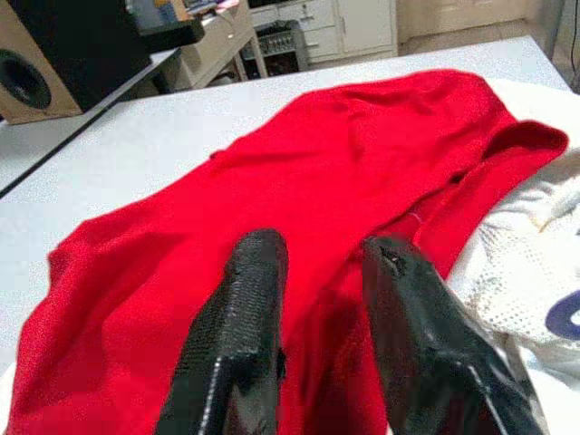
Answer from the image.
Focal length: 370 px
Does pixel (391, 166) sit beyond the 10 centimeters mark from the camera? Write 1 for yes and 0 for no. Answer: 1
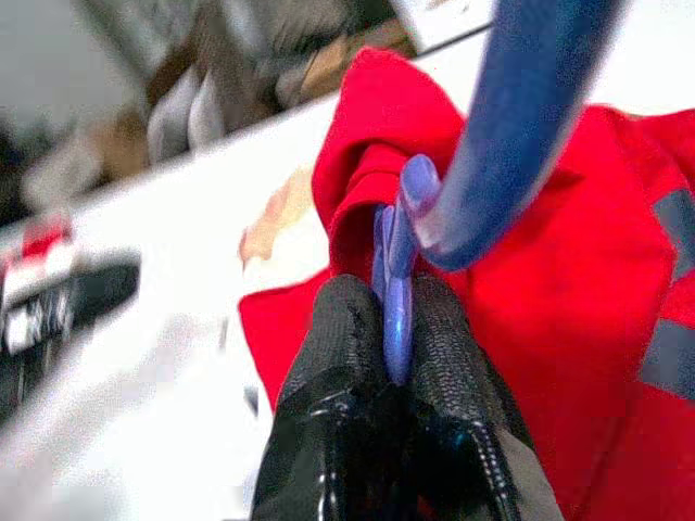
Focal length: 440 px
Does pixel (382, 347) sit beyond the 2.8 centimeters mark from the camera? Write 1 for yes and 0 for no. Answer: 1
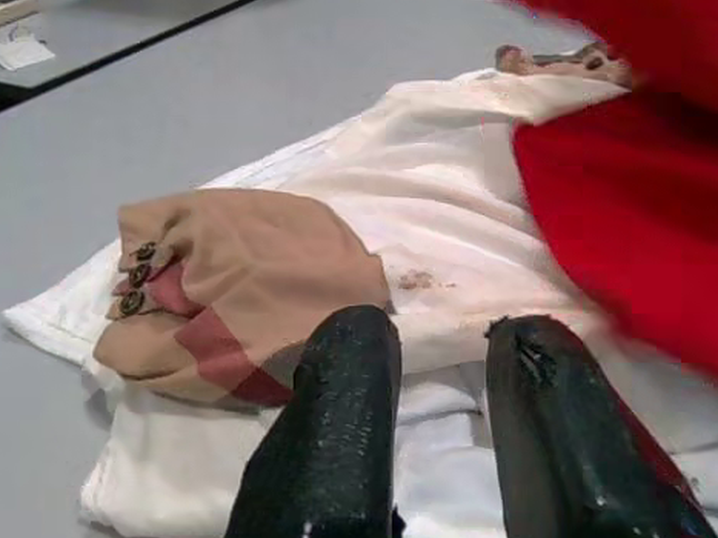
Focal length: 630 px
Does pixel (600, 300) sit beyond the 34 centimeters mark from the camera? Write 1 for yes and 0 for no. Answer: 0
